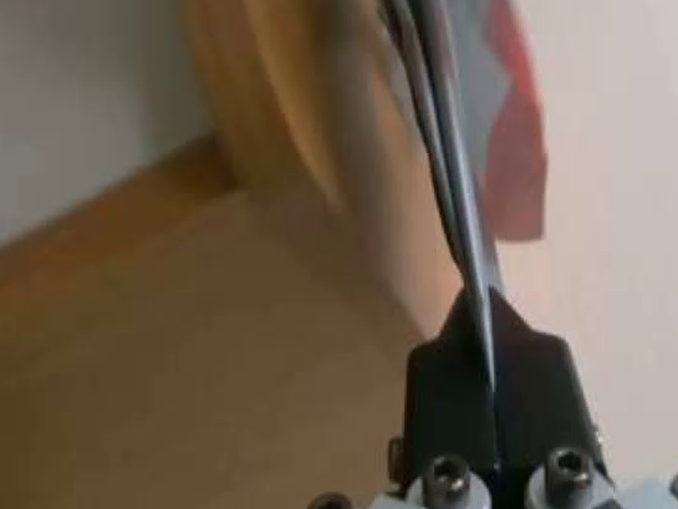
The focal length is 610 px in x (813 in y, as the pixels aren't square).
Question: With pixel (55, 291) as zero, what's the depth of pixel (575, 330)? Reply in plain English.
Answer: by 263 millimetres

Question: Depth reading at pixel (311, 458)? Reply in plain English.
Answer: Its depth is about 239 millimetres.

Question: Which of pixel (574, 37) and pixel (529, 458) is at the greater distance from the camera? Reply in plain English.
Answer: Pixel (574, 37) is further.

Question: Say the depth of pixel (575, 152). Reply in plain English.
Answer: It's about 434 millimetres away.

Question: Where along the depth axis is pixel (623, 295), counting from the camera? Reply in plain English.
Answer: About 389 millimetres.

